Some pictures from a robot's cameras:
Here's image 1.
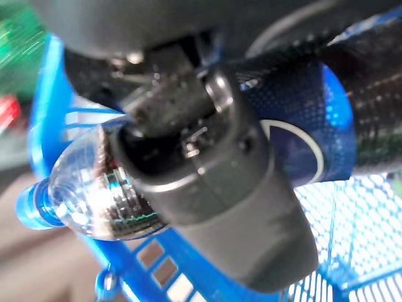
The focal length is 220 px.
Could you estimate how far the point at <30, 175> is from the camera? The point at <30, 175> has a depth from the camera of 22.0 in.
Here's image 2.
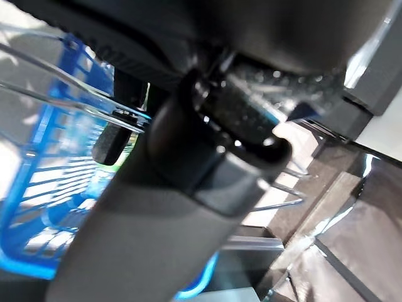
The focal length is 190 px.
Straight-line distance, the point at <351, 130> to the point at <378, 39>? Taking depth into account, the point at <351, 130> and the point at <378, 39> are 11.7 in apart.
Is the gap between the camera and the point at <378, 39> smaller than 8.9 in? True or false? false
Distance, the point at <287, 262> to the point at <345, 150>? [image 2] The estimated distance from the point at <345, 150> to the point at <287, 262> is 25.3 in.
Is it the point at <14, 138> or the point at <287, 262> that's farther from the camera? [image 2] Of the point at <14, 138> and the point at <287, 262>, the more distant from the viewpoint is the point at <287, 262>.
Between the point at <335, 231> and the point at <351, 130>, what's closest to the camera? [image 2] Of the two, the point at <335, 231> and the point at <351, 130>, the one nearest the camera is the point at <351, 130>.
